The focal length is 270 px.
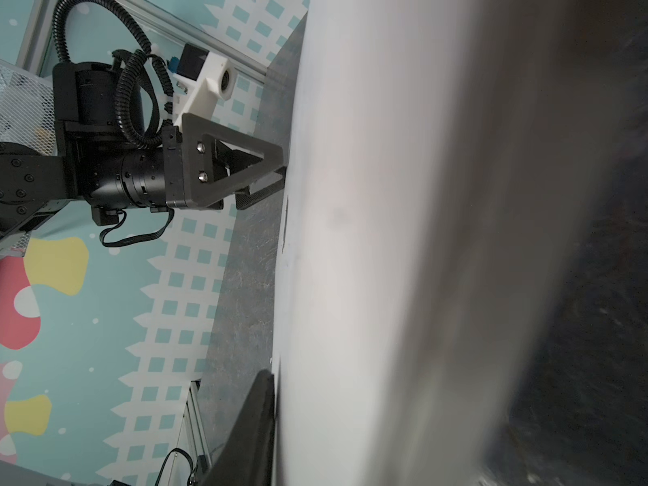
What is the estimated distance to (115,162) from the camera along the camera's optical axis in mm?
245

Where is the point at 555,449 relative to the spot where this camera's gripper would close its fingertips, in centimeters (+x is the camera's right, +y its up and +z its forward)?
(9.7, -2.5, 2.0)

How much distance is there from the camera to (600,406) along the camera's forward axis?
0.109 m

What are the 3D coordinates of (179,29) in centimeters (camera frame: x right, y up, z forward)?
(-32.3, 44.3, 56.1)

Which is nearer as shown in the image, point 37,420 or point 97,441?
point 37,420

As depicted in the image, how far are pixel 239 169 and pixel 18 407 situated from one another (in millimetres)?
623

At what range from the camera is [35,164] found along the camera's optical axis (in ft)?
0.696

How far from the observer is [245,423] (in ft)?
0.235

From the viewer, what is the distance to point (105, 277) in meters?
0.513

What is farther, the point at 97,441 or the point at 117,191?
the point at 97,441

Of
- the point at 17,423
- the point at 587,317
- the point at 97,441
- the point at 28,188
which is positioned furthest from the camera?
the point at 97,441

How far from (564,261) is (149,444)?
2.537ft

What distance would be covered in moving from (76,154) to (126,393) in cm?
51.7

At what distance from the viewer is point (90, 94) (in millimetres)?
225

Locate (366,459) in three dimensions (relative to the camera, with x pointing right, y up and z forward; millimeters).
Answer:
(9, -45, 63)

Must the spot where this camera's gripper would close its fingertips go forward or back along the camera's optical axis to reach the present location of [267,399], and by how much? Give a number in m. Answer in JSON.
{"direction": "back", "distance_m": 0.017}

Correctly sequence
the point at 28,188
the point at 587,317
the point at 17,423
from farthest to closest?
the point at 17,423, the point at 28,188, the point at 587,317

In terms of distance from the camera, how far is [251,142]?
0.222m

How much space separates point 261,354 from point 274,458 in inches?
11.26

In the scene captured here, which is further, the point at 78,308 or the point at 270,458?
the point at 78,308

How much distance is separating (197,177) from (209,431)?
0.432 metres

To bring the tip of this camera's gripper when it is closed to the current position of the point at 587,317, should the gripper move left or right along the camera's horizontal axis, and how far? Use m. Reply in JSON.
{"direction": "right", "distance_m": 0.109}

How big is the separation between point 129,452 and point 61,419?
0.150 meters

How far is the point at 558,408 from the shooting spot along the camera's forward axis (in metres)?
0.117

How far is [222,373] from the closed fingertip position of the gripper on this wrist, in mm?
423

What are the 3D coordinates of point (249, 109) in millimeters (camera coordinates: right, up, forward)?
(-196, 324, 679)

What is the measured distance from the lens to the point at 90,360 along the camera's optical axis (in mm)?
502
